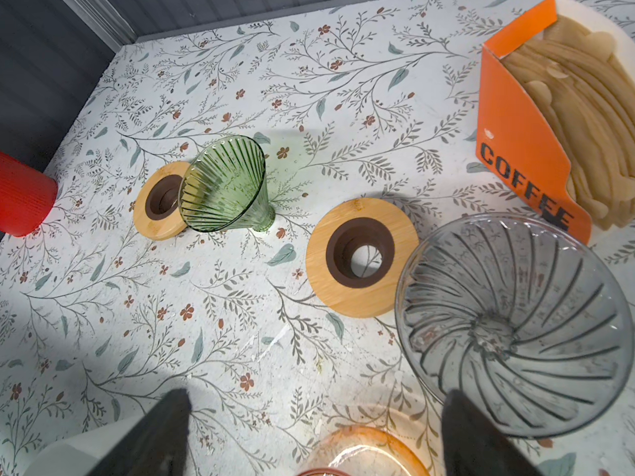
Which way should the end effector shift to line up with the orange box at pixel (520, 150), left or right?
I'm going with right.
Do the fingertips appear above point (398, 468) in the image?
Yes.
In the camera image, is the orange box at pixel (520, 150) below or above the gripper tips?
In the camera image, the orange box at pixel (520, 150) is above the gripper tips.
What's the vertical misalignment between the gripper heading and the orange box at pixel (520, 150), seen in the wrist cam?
Just 20mm up.
